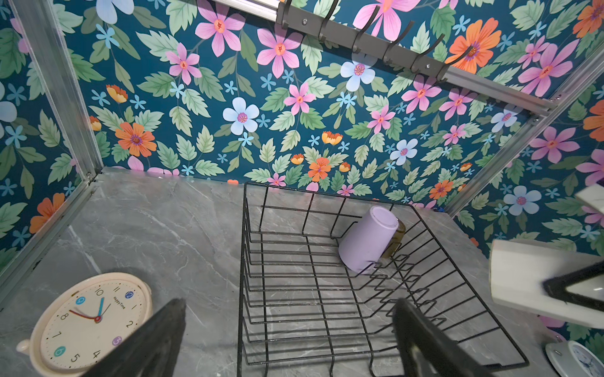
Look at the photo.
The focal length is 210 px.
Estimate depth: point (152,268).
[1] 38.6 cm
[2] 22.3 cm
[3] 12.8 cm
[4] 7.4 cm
1
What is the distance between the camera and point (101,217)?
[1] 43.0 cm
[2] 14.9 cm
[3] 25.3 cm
1
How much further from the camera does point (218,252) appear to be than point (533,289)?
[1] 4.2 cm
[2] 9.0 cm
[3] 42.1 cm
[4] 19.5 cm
4
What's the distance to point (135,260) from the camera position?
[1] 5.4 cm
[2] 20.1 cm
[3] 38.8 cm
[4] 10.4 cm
3
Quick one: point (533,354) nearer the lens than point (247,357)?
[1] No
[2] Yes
1
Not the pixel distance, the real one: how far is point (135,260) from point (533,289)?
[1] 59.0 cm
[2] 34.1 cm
1
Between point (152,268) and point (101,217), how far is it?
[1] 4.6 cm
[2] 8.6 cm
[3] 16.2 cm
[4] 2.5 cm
3
